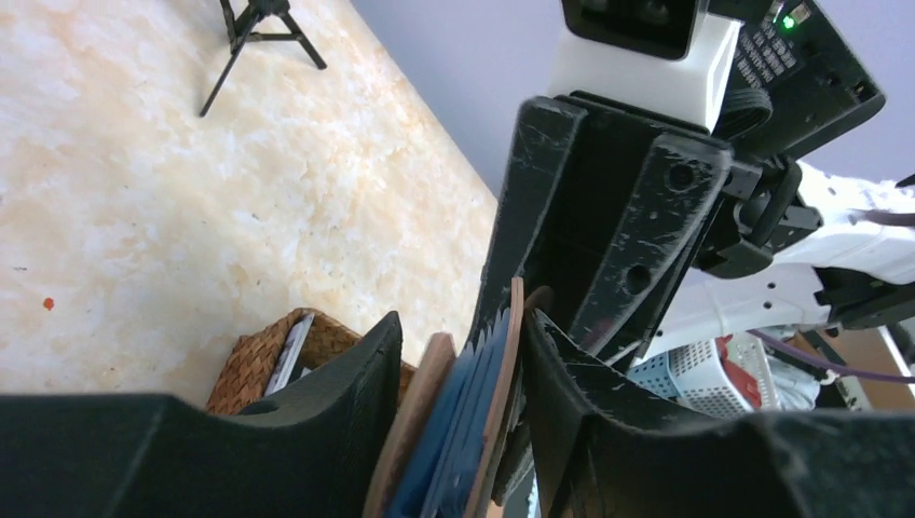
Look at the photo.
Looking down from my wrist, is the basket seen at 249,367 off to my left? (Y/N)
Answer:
Y
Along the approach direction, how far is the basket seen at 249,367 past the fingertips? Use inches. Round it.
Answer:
2
